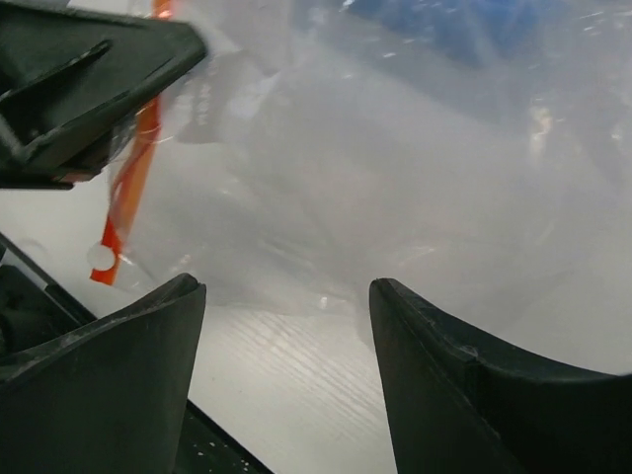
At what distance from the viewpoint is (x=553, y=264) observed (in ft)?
1.120

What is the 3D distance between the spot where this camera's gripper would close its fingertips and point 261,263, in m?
0.253

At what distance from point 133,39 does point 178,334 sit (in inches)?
4.68

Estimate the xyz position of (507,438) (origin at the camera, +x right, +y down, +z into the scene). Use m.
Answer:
(0.026, 0.027, 0.059)

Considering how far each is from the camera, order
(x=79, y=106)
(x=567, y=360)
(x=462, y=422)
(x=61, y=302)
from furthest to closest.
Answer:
(x=61, y=302)
(x=567, y=360)
(x=79, y=106)
(x=462, y=422)

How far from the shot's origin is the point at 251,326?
392mm

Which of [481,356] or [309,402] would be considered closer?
[481,356]

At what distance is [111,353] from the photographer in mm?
81

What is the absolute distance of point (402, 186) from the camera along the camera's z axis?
37.8cm

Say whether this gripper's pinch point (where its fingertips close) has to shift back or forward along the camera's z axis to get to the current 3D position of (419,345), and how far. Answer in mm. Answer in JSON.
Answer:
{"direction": "back", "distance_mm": 56}

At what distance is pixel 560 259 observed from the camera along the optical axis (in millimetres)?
341

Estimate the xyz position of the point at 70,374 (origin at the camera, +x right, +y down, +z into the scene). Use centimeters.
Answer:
(-3.9, 2.2, 6.6)

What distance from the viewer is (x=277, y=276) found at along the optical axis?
393mm

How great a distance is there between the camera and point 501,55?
1.228 feet

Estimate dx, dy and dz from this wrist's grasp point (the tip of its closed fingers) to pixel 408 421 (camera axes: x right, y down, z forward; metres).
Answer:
(0.033, 0.027, -0.046)

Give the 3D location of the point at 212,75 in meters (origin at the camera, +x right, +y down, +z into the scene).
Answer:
(-0.046, -0.071, 0.184)

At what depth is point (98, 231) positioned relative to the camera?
44.9 centimetres

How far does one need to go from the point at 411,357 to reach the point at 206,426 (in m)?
0.347

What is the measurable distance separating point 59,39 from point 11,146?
48 mm

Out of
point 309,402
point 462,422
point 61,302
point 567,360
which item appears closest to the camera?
point 462,422

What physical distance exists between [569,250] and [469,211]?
0.079 meters

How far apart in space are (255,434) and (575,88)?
40.0cm

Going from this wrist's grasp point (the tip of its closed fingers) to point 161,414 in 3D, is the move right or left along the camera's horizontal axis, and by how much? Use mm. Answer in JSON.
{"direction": "left", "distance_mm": 27}

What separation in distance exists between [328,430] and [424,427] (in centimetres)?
29.9

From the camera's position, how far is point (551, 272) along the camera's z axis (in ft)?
1.119

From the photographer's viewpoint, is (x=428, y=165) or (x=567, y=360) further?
(x=428, y=165)

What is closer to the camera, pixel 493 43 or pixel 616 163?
pixel 616 163
